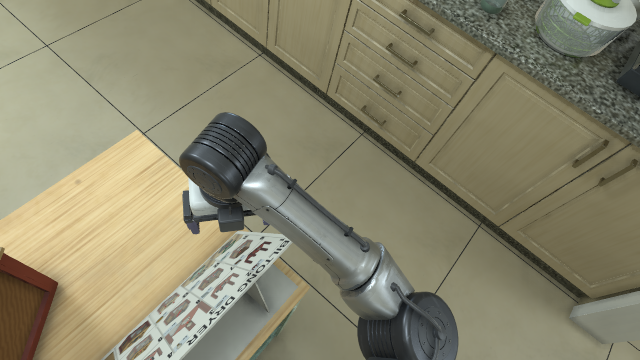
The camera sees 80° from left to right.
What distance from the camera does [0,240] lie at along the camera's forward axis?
81.0 cm

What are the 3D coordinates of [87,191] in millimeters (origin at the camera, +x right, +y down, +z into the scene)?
(-542, 27, 890)

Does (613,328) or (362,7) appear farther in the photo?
(613,328)

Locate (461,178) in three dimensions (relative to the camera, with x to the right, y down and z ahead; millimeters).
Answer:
(676, -7, 1824)

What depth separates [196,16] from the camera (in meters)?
2.340

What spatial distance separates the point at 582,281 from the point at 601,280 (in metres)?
0.084

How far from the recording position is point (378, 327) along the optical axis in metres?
0.480

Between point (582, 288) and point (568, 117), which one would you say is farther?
point (582, 288)

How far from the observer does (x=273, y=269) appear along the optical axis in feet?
2.865

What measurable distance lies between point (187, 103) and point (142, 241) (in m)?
1.332

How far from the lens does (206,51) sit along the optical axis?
7.293 ft

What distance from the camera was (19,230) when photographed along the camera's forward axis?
82.6 centimetres

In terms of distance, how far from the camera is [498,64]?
1.342 metres

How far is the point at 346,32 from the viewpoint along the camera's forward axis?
1707mm

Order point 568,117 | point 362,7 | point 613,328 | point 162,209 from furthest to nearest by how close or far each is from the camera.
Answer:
point 613,328 > point 362,7 > point 568,117 > point 162,209

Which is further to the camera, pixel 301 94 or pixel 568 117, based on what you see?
pixel 301 94

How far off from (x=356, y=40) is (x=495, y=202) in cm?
98.1

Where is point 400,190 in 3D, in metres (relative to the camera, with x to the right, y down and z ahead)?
(0.421, 0.055, 1.997)

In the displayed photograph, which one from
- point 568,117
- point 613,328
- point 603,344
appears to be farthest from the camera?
point 603,344

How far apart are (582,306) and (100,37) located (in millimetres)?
2852

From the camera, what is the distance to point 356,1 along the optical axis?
5.129 feet

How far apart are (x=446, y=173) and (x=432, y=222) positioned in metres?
0.261

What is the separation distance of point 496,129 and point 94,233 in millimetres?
1415
